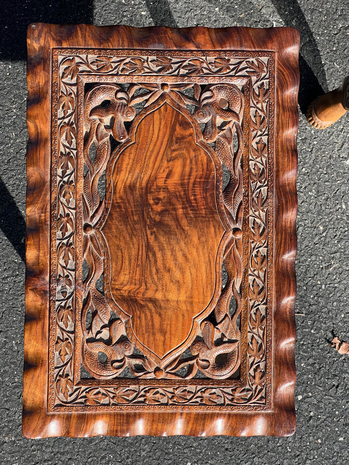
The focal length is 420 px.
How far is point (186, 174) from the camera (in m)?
0.611
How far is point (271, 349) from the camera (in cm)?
62.2
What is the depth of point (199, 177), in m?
0.611
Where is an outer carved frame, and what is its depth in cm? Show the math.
Location: (39, 235)
Opposite edges: (157, 433), (162, 29)
Apparent size = √((162 - 157)² + (433 - 29)²) = 404 px
Physical size ≈ 59.0 cm
Depth = focal length × physical size / apparent size = 420 × 59.0 / 404 = 61.3 cm
